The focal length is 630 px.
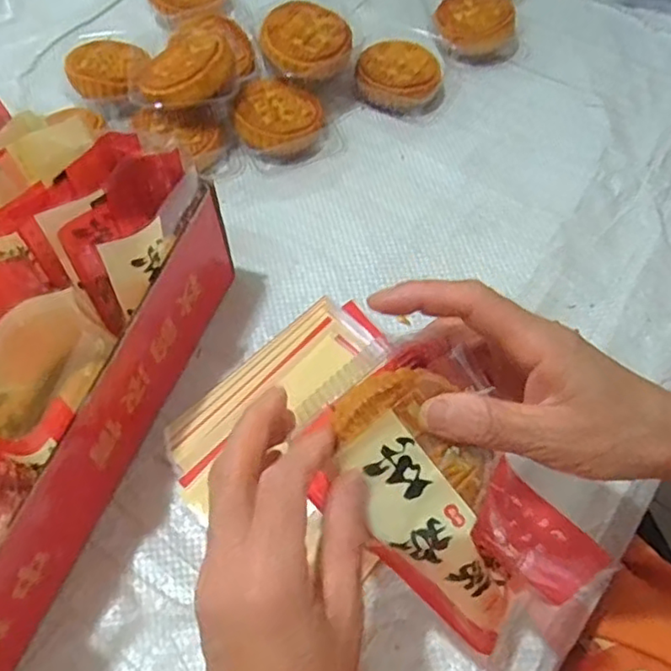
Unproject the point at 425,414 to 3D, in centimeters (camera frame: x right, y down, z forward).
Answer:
(3.7, 3.3, 26.1)

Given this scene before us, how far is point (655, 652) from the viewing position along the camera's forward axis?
41.8cm

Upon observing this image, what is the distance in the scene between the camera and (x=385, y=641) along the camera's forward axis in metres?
0.359

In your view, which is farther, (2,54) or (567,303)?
(2,54)

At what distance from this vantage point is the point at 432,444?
10.68 inches

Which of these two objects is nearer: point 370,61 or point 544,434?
point 544,434

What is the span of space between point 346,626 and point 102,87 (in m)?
0.485

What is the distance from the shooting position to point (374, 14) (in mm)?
606

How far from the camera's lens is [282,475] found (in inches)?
9.15

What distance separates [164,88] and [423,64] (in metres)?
0.223

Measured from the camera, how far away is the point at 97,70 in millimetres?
542

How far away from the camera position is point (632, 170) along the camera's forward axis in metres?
0.516

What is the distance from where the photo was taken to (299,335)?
1.469 ft

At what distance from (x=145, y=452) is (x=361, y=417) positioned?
0.205 meters

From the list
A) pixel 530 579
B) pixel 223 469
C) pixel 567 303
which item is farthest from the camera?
pixel 567 303

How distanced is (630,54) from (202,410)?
0.518 metres

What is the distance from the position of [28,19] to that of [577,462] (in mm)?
656

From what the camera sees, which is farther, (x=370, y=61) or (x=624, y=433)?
(x=370, y=61)

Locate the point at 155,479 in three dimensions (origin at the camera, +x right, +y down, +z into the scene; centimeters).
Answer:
(-11.6, 9.3, 40.6)

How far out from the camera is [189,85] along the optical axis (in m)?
0.486

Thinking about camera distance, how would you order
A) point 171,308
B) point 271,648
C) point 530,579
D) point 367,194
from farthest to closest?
point 367,194 > point 171,308 > point 530,579 > point 271,648

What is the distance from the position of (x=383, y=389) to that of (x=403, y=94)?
1.163ft

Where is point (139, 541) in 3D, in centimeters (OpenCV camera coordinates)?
(-12.1, 12.7, 38.8)
